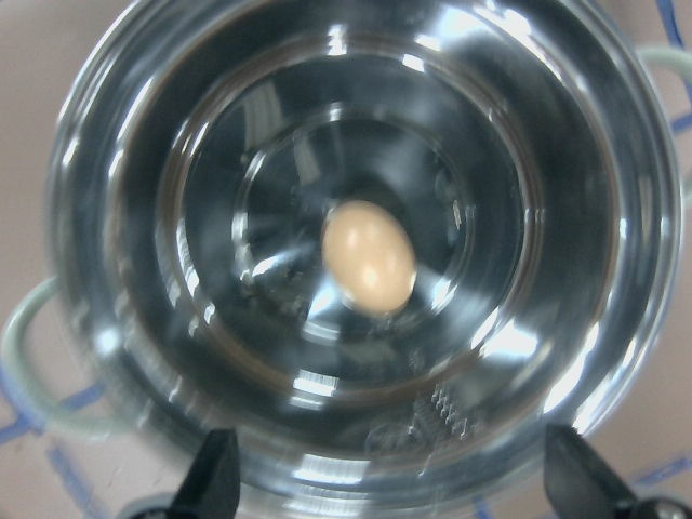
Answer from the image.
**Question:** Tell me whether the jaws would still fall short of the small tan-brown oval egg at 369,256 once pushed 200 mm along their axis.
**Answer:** no

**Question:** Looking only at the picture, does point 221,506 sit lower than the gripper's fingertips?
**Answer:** yes

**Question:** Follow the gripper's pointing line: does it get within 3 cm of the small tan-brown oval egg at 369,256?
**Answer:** no

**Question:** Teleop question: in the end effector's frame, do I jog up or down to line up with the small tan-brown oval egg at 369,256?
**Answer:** up

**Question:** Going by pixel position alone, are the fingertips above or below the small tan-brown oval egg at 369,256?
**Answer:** below

